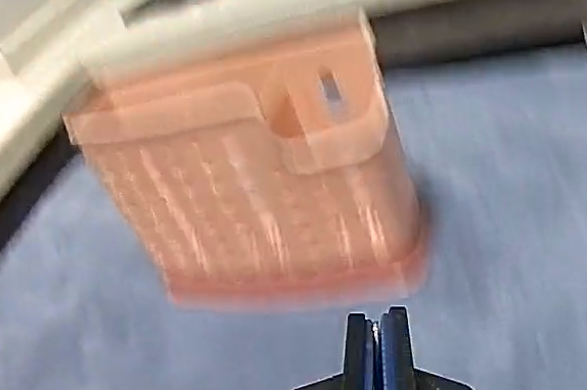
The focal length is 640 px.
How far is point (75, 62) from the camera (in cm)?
79.3
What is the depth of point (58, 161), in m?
0.736
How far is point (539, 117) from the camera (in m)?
0.475
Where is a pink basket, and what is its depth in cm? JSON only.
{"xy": [255, 171], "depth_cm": 33.7}
